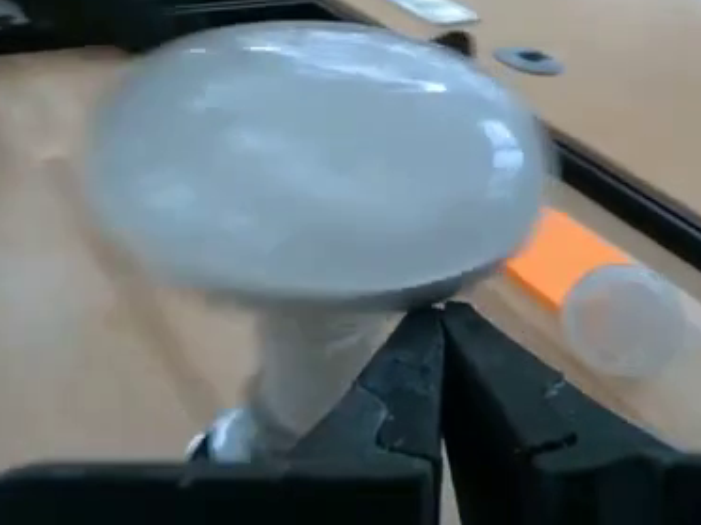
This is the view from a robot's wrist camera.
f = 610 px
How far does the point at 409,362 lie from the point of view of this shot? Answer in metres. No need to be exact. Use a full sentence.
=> The z-distance from the camera to the point at 409,362 is 0.08 m.
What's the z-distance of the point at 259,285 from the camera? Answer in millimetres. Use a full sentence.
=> From the viewpoint of this photo, the point at 259,285 is 104 mm away.
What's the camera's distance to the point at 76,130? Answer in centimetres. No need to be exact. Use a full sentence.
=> Measured from the camera, the point at 76,130 is 43 cm away.
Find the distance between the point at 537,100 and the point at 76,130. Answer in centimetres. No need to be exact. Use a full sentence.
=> The Euclidean distance from the point at 537,100 to the point at 76,130 measures 40 cm.
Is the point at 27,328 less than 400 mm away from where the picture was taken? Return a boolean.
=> True
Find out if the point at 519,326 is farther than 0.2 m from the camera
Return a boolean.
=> True
